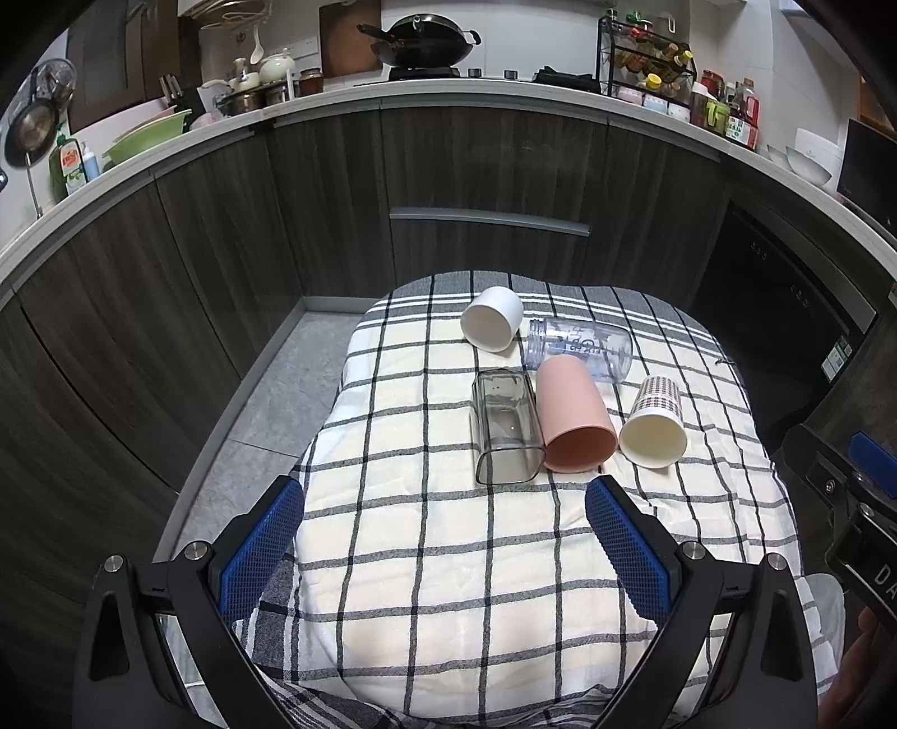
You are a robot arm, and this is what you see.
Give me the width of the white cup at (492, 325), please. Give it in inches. roughly 2.6 inches
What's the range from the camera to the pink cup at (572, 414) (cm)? roughly 28.5 centimeters
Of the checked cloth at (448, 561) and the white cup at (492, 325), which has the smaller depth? the checked cloth
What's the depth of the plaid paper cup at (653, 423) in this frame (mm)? roughly 288 millimeters
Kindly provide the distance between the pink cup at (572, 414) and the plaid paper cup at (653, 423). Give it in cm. roughly 9.1 centimeters
